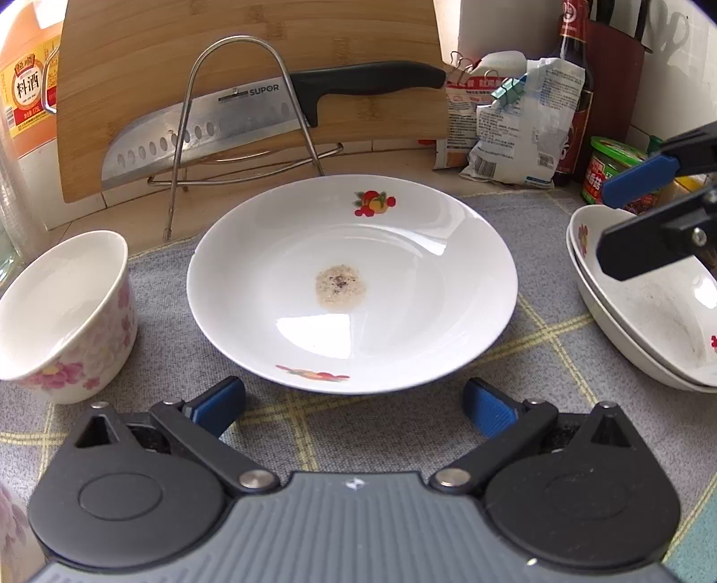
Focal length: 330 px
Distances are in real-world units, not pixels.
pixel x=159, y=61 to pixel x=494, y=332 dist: 29.8 cm
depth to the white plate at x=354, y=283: 19.4 cm
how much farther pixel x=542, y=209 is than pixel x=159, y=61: 9.9 cm
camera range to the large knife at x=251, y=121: 21.6 cm
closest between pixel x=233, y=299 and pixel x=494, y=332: pixel x=494, y=332
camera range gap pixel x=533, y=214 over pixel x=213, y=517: 22.5 cm
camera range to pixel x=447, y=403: 14.5 cm
